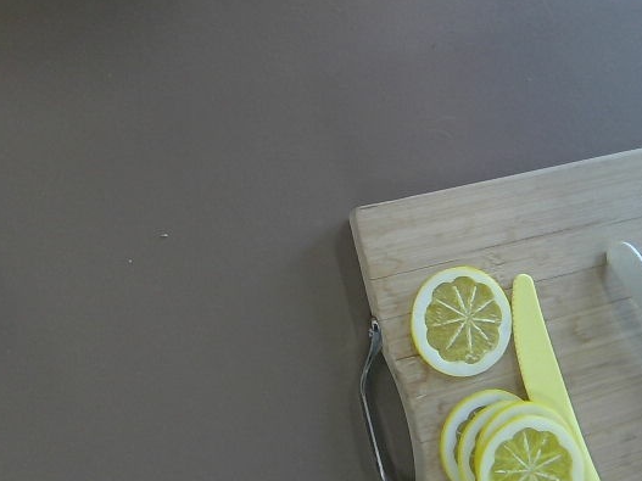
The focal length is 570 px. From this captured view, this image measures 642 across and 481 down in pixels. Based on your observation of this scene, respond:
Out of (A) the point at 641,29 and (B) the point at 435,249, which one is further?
(A) the point at 641,29

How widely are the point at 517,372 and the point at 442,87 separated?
0.175 meters

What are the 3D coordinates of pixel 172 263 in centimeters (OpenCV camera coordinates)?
(-8.0, 1.2, 30.7)

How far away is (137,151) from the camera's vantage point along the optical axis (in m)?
0.312

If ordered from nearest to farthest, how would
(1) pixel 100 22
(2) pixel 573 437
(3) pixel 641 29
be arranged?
(2) pixel 573 437, (1) pixel 100 22, (3) pixel 641 29

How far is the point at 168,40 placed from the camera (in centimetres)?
32.4

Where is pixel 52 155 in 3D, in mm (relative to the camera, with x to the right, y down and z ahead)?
(-142, -45, 305)

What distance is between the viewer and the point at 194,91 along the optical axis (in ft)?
1.057

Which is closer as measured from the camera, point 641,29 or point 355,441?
point 355,441

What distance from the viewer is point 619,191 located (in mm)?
340

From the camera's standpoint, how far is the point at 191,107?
32.1 centimetres

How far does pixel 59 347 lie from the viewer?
0.958 ft

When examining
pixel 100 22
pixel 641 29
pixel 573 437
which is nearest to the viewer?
pixel 573 437

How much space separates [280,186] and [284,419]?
0.418 feet

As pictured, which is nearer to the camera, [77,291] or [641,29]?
[77,291]

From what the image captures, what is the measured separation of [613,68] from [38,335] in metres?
0.381

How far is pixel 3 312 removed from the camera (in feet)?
0.952

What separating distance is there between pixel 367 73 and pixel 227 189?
0.110 m

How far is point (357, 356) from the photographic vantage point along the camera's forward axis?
314 mm

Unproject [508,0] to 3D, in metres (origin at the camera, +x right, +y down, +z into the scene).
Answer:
(0.121, -0.155, 0.363)

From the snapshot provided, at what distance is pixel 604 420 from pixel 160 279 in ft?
0.854

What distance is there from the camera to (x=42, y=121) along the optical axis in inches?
12.08

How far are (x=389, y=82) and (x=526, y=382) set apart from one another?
0.627 ft
